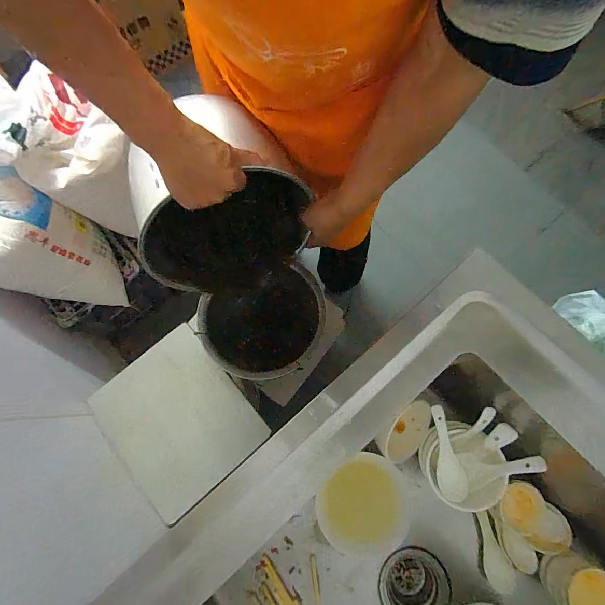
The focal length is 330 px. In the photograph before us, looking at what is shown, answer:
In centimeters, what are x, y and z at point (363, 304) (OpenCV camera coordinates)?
(21.3, 0.8, 115.7)

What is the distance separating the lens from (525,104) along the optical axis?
1.255m

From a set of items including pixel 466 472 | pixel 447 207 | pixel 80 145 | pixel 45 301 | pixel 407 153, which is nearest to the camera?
pixel 407 153

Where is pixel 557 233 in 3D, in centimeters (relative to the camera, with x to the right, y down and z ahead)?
(89.7, -24.2, 115.3)

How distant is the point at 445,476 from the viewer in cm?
47.4

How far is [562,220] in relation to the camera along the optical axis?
114.6 cm

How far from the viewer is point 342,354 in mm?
1109

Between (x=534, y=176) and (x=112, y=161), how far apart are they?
1.383 metres

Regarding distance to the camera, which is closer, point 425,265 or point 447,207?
point 425,265

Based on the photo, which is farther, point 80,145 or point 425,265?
point 425,265

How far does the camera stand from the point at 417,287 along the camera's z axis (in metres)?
1.149

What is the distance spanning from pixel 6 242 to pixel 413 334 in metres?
1.085

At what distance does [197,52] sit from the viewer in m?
0.547

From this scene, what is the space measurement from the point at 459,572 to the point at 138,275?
1.008 m

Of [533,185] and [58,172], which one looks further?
[533,185]

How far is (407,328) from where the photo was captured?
43.63 inches

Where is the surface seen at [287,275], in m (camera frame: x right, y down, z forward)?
(-0.032, -0.060, 0.746)

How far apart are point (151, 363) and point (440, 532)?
2.271ft

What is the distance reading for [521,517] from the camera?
0.500m

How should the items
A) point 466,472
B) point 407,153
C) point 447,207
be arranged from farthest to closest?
point 447,207, point 466,472, point 407,153

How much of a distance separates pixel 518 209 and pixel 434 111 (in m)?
1.121

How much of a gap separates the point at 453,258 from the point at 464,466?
0.827 m

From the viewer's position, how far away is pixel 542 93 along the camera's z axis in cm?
121.0
